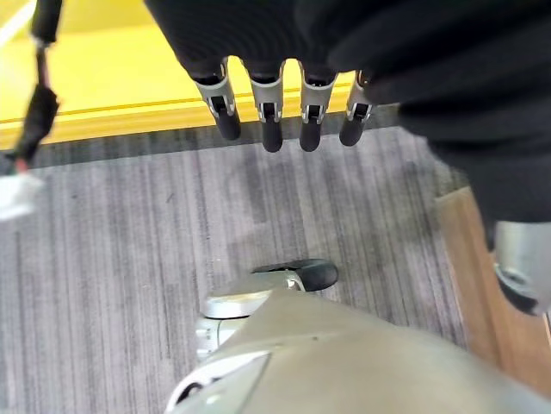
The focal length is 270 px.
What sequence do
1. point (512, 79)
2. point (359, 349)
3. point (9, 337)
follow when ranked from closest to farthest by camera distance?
1. point (512, 79)
2. point (359, 349)
3. point (9, 337)

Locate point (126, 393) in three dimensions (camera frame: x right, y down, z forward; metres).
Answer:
(-0.304, 0.326, 0.521)

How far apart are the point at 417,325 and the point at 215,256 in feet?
1.390

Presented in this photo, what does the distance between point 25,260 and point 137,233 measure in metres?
0.237

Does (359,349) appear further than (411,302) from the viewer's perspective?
No

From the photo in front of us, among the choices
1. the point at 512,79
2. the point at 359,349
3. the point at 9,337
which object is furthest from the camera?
the point at 9,337

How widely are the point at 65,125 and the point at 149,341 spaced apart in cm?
40.8

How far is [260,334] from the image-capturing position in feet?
0.602

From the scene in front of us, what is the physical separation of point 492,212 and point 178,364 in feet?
1.919

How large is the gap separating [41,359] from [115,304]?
175mm

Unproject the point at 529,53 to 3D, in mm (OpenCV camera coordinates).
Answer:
(51, -36, 54)

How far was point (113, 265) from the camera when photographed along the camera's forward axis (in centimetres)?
56.1

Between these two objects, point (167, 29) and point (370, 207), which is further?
point (370, 207)

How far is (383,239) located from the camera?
0.560 meters

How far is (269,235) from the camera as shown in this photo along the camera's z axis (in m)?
0.567

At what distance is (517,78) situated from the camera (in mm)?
61

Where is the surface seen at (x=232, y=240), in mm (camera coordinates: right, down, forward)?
(-105, 32, 566)

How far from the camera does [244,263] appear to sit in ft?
1.828

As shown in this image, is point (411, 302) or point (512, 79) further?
point (411, 302)

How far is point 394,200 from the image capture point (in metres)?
0.574

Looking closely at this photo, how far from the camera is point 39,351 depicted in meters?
0.531

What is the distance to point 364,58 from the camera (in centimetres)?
6.2

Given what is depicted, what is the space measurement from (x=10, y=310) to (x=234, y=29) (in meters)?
0.758
